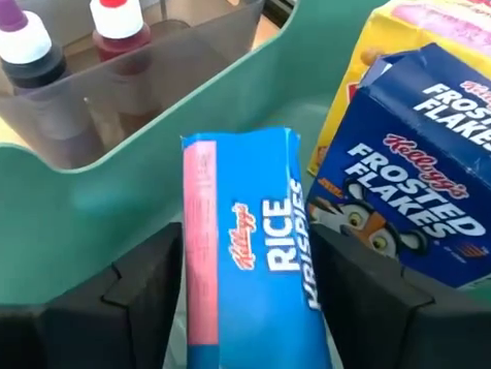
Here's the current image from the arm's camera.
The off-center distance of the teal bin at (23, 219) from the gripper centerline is 8.7 cm to the left.
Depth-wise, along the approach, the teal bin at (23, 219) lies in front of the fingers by 2.2 cm.
